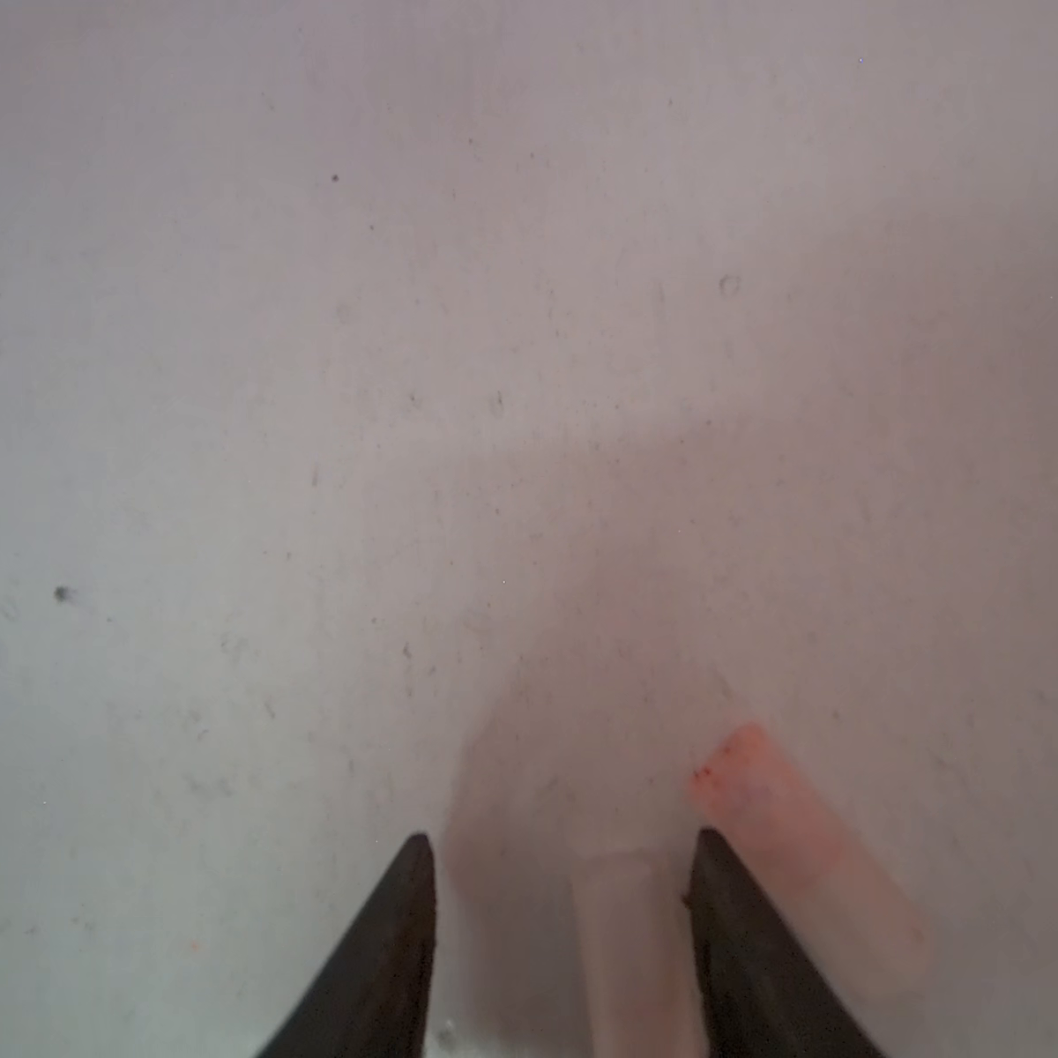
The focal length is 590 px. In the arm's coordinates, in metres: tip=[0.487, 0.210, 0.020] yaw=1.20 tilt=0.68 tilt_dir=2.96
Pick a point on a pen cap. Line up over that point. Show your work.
Pen cap: at (624, 935)
Where the gripper would land: (551, 850)
Offset right in the image ≈ 0.012 m
Offset up in the image ≈ -0.012 m
Image right, in the arm's axes = (cos(yaw), sin(yaw)) = (cos(1.20), sin(1.20)) = (0.362, 0.932)
Image up, in the arm's axes = (-sin(yaw), cos(yaw)) = (-0.932, 0.362)
Move = offset right · image right + offset up · image up = 0.012 · (0.362, 0.932) + (-0.012) · (-0.932, 0.362) = (0.016, 0.007) m
Goal = tip + move = (0.487, 0.210) + (0.016, 0.007) = (0.503, 0.217) m
Length of the move = √(0.016² + 0.007²) = 0.017 m
Lined up already (within 0.02 m)? 0.017 < 0.02, so yes
